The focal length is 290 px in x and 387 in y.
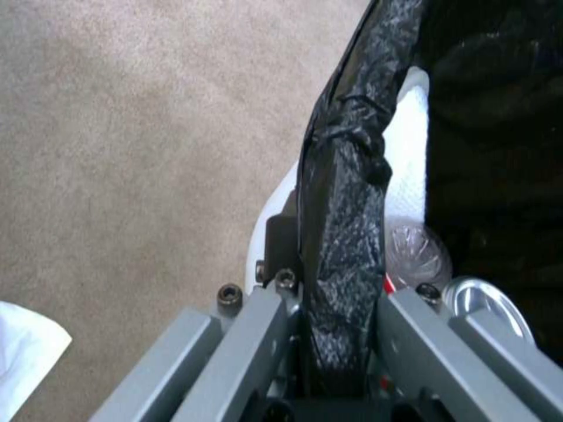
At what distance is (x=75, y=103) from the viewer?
1.670 ft

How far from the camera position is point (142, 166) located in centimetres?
53.0

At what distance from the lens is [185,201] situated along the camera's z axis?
549 mm

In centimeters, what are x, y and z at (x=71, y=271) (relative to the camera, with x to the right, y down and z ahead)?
(-31.5, 6.9, 42.8)

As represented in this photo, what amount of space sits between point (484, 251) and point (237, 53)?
692 millimetres

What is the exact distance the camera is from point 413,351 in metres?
0.076

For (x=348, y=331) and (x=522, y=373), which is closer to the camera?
(x=522, y=373)

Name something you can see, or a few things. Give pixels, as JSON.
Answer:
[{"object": "crushed can", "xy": [478, 299]}, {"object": "clear bottle", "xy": [420, 255]}]

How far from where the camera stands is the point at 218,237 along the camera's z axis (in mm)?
560

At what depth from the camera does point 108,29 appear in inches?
23.40

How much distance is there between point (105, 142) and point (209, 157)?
0.189 m

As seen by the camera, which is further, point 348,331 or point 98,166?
point 98,166

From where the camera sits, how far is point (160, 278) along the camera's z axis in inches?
19.05

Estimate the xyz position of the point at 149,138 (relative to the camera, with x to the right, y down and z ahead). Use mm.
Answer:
(-255, -104, 553)

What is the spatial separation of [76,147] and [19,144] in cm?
7.3

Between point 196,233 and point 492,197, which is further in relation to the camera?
point 196,233

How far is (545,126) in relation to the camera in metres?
0.168

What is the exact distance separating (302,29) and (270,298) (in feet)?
3.205
